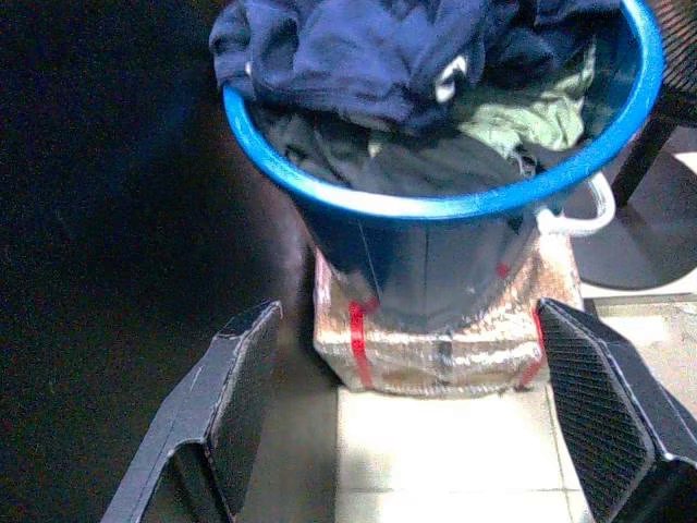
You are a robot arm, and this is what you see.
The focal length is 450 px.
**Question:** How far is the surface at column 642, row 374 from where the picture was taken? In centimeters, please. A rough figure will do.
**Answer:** 8 cm

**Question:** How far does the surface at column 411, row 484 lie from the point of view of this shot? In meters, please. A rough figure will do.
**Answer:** 0.71 m

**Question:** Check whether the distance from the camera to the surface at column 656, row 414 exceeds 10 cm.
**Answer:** no

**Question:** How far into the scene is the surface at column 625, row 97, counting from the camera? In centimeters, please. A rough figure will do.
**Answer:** 30 cm

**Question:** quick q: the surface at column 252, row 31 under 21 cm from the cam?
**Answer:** no

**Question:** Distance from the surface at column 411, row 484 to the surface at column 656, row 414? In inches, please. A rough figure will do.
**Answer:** 28 in

